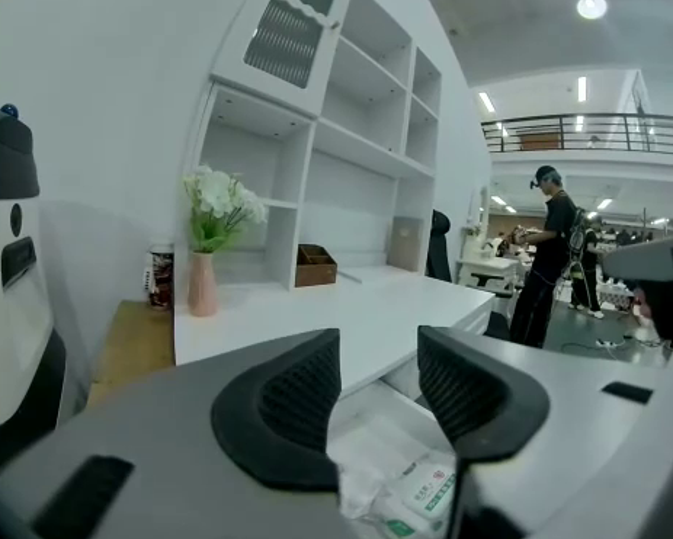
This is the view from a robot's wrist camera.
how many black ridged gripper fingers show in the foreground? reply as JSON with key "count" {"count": 2}
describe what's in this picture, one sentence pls A gripper's view of a white desk with shelves above it, an open drawer holding plastic packaging, and a large workspace with people in the background.
Give me the range from the camera to point x=430, y=353. I need it in millimeters. Number only. 100
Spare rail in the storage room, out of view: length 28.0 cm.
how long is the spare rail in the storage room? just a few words 28.0 cm long
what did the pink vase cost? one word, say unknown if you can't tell Unknown
